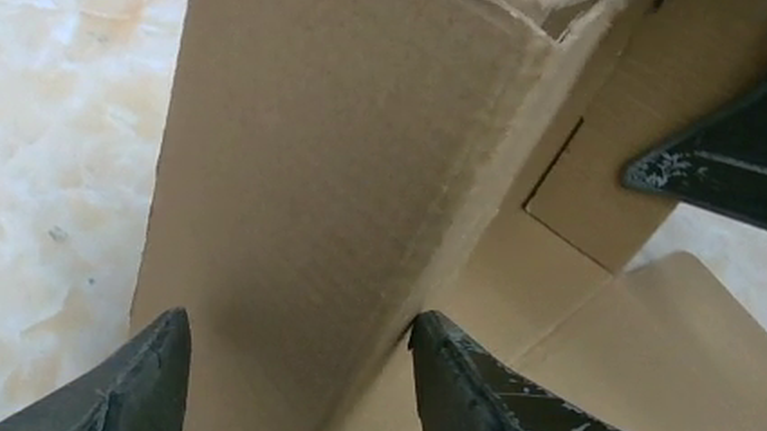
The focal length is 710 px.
Question: Are the gripper fingertips closer than 10 centimetres to the cardboard seen at (443, 29)? True or false?
Answer: true

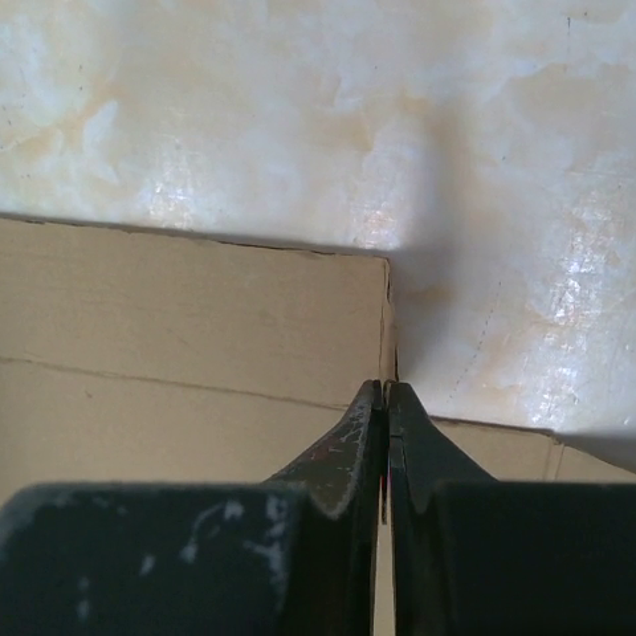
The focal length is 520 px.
Question: Are the gripper fingertips closer than 30 centimetres to the cardboard seen at (137, 357)? True or false?
Answer: true

